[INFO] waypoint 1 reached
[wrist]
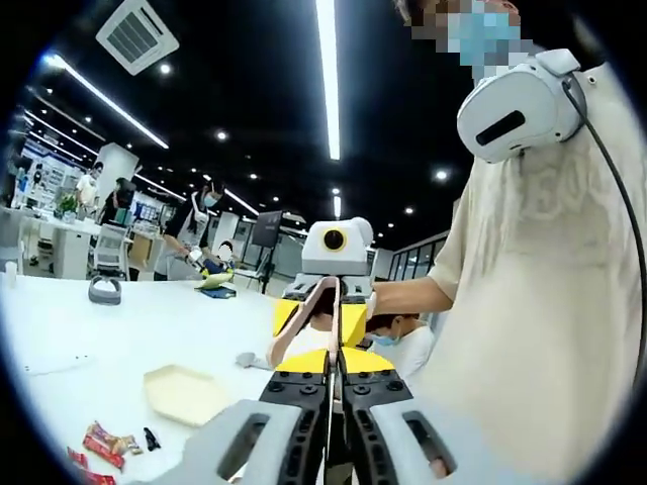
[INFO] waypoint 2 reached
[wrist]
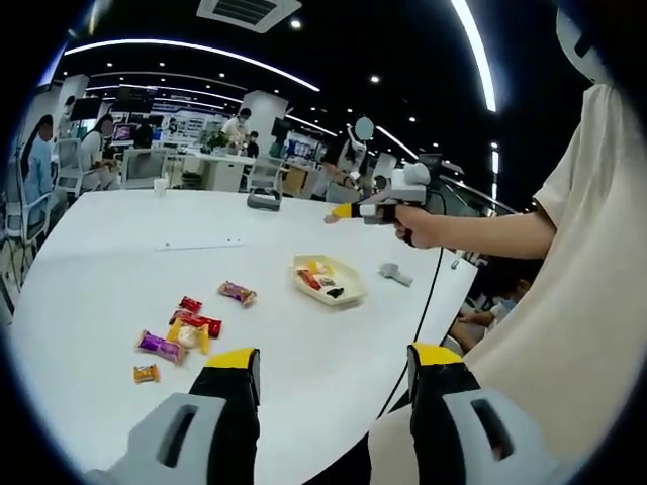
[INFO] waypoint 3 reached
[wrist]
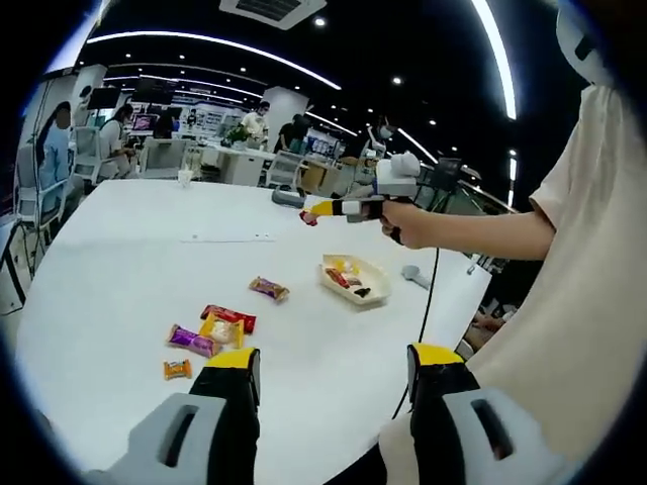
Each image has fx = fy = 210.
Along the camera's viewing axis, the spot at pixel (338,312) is 0.5m out.
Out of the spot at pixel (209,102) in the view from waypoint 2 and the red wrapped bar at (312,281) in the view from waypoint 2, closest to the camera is the red wrapped bar at (312,281) in the view from waypoint 2.
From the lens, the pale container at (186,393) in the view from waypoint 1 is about 0.3m away.
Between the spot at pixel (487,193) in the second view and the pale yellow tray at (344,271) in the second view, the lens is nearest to the pale yellow tray at (344,271) in the second view.
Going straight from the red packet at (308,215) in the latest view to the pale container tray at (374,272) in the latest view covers 0.3m.
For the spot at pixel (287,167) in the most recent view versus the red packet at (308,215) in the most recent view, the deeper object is the spot at pixel (287,167) in the most recent view.
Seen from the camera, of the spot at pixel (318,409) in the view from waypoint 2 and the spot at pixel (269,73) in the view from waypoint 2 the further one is the spot at pixel (269,73) in the view from waypoint 2.
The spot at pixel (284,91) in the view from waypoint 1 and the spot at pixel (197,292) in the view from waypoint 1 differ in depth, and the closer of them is the spot at pixel (197,292) in the view from waypoint 1.
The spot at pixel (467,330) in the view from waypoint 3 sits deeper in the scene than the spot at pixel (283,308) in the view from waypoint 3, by 0.2m.
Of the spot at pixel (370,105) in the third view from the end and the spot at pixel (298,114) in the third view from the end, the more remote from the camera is the spot at pixel (298,114) in the third view from the end.
